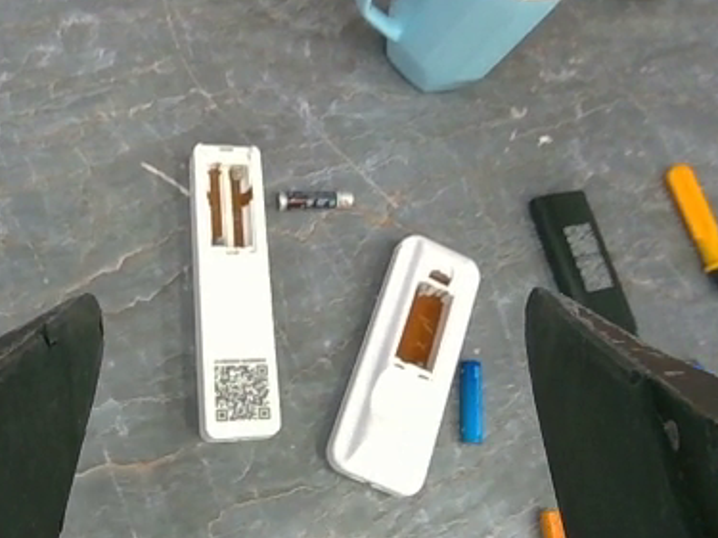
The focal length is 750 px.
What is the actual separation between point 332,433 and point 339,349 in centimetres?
4.4

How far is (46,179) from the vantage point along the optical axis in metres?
0.368

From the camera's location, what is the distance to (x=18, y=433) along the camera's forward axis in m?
0.109

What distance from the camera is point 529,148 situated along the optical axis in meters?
0.479

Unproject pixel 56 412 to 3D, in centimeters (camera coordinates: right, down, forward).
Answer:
(-5.1, 2.4, 12.5)

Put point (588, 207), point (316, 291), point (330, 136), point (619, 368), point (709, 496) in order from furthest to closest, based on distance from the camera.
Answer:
point (588, 207) > point (330, 136) > point (316, 291) > point (619, 368) > point (709, 496)

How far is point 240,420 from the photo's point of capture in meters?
0.342

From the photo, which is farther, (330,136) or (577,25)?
(577,25)

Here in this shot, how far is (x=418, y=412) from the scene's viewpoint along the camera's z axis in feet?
1.225

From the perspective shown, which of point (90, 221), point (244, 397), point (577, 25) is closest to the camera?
point (244, 397)

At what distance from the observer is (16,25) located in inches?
15.27

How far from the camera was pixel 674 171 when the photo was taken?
502mm

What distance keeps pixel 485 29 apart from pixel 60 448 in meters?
0.327

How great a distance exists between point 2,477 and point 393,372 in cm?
27.9

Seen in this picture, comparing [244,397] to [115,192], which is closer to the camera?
[244,397]

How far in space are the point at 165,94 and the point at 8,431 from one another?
12.91 inches

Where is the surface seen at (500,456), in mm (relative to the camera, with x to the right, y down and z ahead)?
(73, 97, 403)

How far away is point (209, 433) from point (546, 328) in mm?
230

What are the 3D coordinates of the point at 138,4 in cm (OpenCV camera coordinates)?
(-12.7, -15.2, 41.8)

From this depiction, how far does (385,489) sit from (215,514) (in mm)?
80

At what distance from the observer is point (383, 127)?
1.468ft

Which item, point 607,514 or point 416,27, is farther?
point 416,27

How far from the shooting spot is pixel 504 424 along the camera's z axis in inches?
16.15
